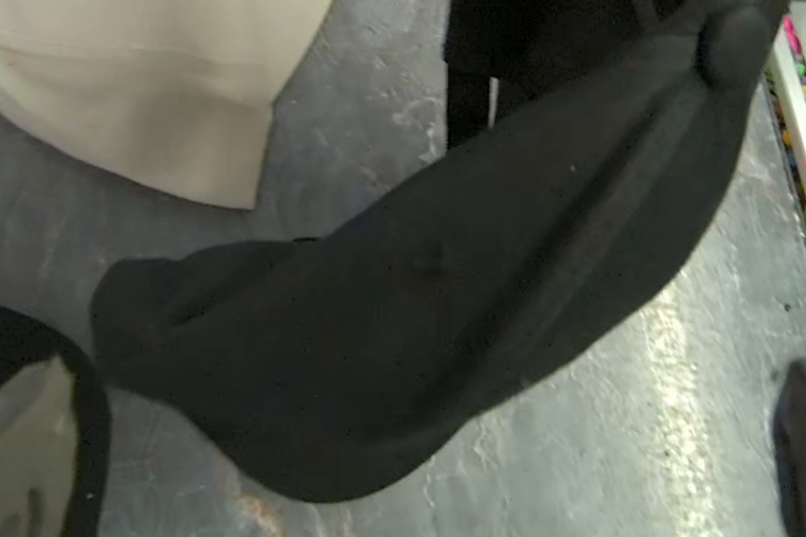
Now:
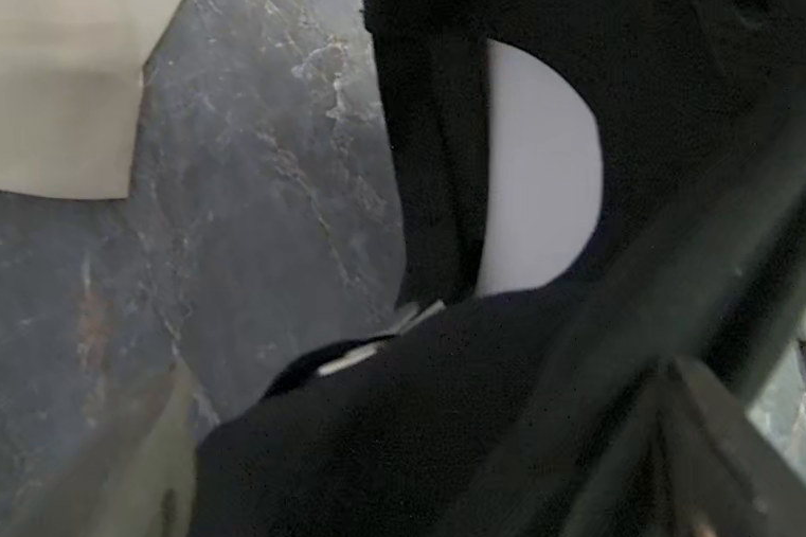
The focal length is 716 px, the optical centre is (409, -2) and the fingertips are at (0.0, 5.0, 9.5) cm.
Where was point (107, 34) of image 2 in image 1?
[248, 73]
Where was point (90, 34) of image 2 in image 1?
[235, 71]
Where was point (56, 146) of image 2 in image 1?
[203, 160]
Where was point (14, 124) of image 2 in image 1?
[173, 138]
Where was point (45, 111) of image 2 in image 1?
[196, 130]
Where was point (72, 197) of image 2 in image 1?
[211, 204]
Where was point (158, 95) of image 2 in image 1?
[282, 128]
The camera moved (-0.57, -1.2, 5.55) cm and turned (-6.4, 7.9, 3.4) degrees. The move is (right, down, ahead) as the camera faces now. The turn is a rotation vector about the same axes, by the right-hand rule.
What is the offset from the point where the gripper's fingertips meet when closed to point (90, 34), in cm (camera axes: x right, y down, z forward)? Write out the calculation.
Same point in image 1: (235, 71)
Lens distortion: small
Without the rotation = (235, 71) rotated by (6.4, -7.9, -3.4) degrees = (130, 6)
Disparity in x = 130 − 90 = 40 px
Pixels from centre = 130 − 409 = -279 px
Depth = (focal length × move right − pixels from centre × move ahead) ÷ disparity = (716 × (-0.57) − (-279) × 5.55) ÷ 40 = (-408.12 − (-1548.45)) ÷ 40 = 1140.33 ÷ 40 = 28.5 cm
Right of the camera = (x − centre x) × depth ÷ focal length = (90 − 409) × 28.5 ÷ 716 = -12.7 cm
Down from the camera = (y − centre y) × depth ÷ focal length = (34 − (-2)) × 28.5 ÷ 716 = 1.4 cm
Offset = (right, down, depth) − fingertips = (-12.7, 1.4, 28.5) − (0.0, 5.0, 9.5) = (-12.7, -3.6, 19.0) cm
Would the fingertips close on that exact spot? no
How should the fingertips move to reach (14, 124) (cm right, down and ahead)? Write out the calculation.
Same point in image 1: (173, 138)
Lens distortion: small
Without the rotation = (173, 138) rotated by (6.4, -7.9, -3.4) degrees = (70, 79)
Disparity in x = 70 − 14 = 56 px
Pixels from centre = 70 − 409 = -339 px
Depth = (focal length × move right − pixels from centre × move ahead) ÷ disparity = (716 × (-0.57) − (-339) × 5.55) ÷ 56 = (-408.12 − (-1881.45)) ÷ 56 = 1473.33 ÷ 56 = 26.3 cm
Right of the camera ≈ -14.6 cm
Down from the camera ≈ 4.3 cm
Offset = (right, down, depth) − fingertips = (-14.6, 4.3, 26.3) − (0.0, 5.0, 9.5) = (-14.6, -0.7, 16.8) cm
Would the fingertips close on that exact spot? no
